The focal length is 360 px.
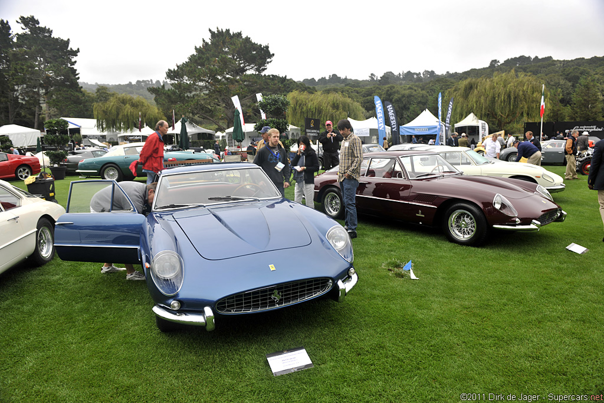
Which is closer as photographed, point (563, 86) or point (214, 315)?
point (214, 315)

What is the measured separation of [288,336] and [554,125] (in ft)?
117

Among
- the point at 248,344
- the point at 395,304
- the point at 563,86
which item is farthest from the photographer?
the point at 563,86

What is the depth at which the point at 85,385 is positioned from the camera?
2.60m

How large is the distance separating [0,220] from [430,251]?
5553 mm

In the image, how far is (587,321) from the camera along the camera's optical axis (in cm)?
321

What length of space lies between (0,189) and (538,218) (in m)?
7.34

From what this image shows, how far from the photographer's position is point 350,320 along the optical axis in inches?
134

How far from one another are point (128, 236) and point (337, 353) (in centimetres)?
236

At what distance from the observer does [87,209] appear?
4.18m

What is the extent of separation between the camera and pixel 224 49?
56.1m

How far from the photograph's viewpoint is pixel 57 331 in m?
3.34

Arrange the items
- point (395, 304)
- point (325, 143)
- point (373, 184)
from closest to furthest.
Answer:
point (395, 304)
point (373, 184)
point (325, 143)

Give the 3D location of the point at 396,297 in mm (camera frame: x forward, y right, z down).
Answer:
(3867, 1013, 1028)

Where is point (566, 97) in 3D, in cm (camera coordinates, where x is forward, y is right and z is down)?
(5584, 4112, -1623)

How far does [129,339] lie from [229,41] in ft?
192

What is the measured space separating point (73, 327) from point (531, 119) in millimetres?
37663

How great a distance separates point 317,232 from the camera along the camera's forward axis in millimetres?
3482

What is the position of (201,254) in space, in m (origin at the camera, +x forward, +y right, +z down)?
(2.99, -0.84, 0.44)

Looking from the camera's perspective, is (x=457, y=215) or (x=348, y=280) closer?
(x=348, y=280)

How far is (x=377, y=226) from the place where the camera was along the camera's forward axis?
276 inches

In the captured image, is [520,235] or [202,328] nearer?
[202,328]

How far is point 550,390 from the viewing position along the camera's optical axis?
7.88 ft
